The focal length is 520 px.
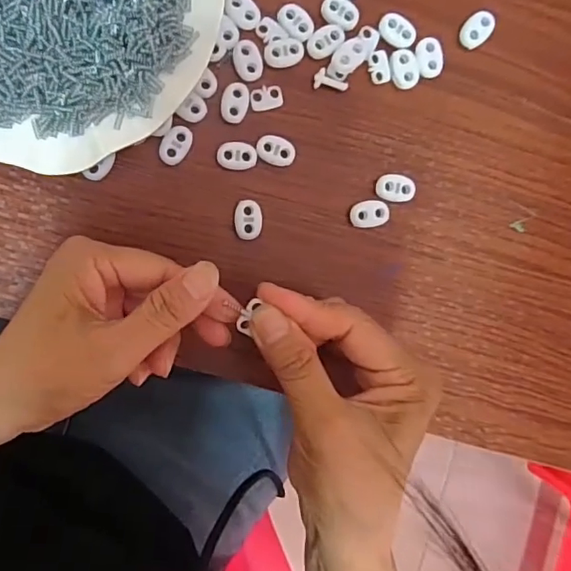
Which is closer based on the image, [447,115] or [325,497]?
[325,497]

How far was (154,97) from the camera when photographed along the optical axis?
0.26 meters

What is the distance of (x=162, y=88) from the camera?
0.867 ft

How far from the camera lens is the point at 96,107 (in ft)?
0.84

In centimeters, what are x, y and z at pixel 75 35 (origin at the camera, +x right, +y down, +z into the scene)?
(-11.2, -13.4, 25.4)

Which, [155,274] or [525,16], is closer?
[155,274]

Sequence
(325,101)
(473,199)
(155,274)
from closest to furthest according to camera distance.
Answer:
(155,274) < (325,101) < (473,199)

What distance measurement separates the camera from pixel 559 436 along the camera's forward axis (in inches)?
14.50

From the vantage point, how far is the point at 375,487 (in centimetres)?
24.6

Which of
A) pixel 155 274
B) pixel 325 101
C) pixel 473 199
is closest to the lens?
pixel 155 274

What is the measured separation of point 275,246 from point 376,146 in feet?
0.28

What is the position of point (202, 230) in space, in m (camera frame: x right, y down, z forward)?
(-0.050, -0.032, 0.295)

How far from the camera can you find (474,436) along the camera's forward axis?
0.35m

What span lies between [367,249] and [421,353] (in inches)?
2.84

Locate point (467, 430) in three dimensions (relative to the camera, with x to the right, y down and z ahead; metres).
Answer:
(0.106, 0.087, 0.353)

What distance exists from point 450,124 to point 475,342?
0.13 metres

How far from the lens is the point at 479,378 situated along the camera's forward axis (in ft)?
1.16

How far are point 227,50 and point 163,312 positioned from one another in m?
0.16

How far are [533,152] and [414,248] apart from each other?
3.68 inches

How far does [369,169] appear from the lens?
0.32 meters

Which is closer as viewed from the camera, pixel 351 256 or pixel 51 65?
pixel 51 65

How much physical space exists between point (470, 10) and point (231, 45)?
14.4 centimetres

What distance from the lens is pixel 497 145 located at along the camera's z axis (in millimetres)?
341
